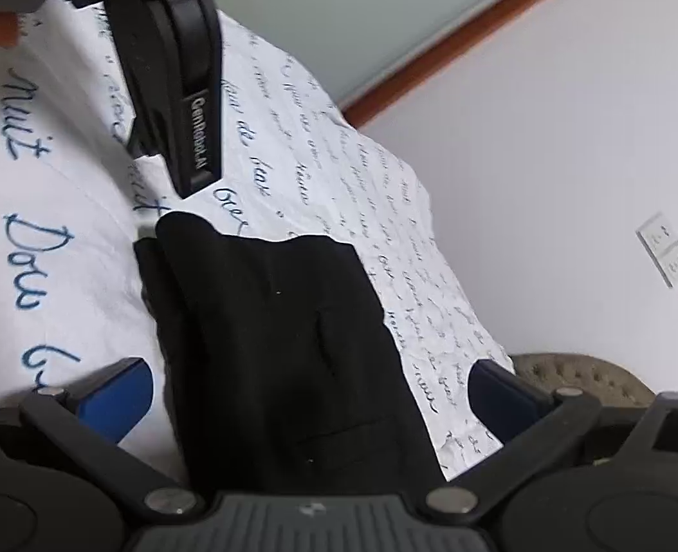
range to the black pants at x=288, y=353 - 19 cm
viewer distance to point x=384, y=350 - 26 cm
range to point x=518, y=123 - 117 cm
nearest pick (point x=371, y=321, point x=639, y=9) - point x=371, y=321
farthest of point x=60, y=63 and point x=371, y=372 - point x=371, y=372
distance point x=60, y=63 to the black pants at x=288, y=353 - 17 cm
